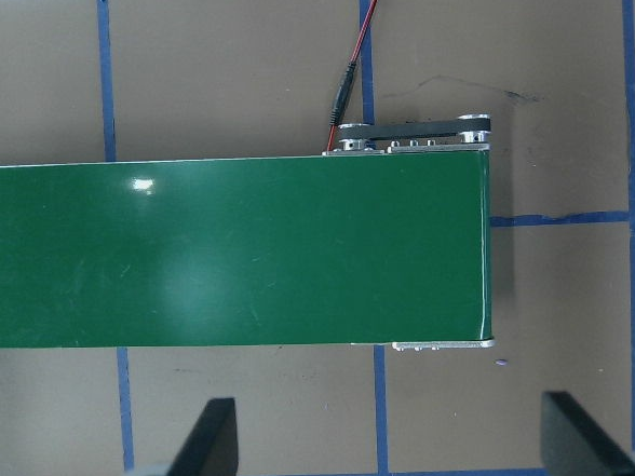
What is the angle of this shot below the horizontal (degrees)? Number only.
83
